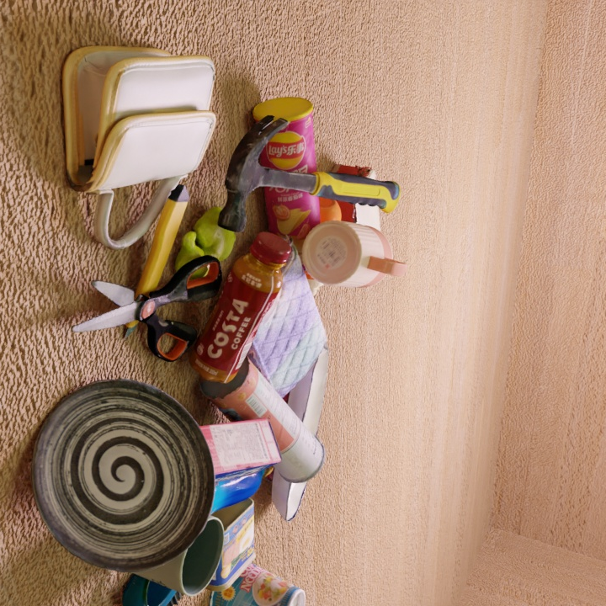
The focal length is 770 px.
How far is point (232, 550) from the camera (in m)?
0.970
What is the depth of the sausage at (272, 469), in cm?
113.4
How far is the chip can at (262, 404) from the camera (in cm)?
97.2
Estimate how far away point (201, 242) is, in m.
0.840
